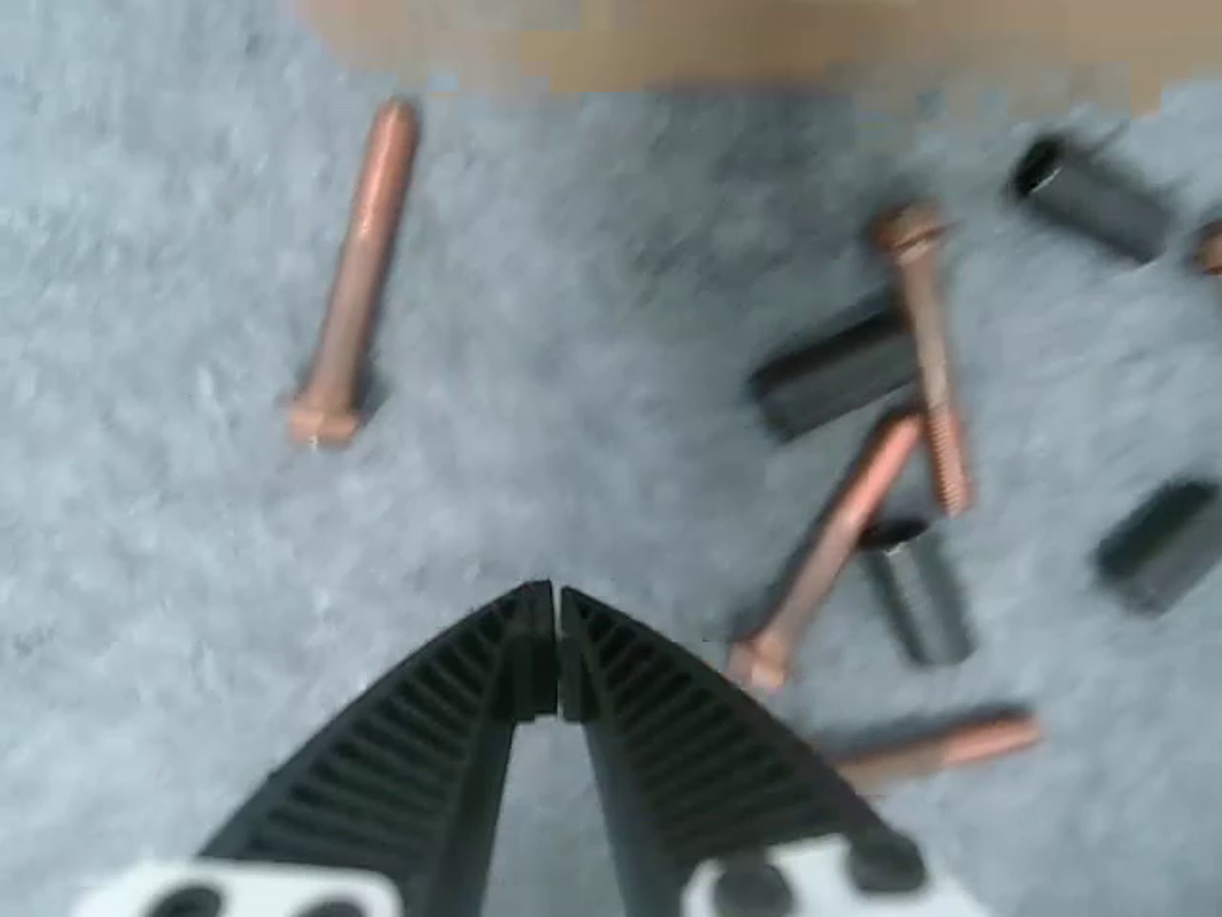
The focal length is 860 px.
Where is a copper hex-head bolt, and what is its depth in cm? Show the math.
Pixel: (905, 234)
Endpoints: (903, 209), (972, 499)
Size in the image = √((972 - 903)² + (499 - 209)²) = 298 px
Actual size ≈ 7.1 cm
Depth = focal length · actual size / size in the image = 860 · 7.1 / 298 = 20.5 cm
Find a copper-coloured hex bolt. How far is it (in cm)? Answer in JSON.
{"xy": [1007, 734], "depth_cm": 21.9}
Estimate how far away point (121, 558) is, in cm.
19.9
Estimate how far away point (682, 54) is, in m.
0.192
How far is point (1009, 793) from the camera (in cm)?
23.0
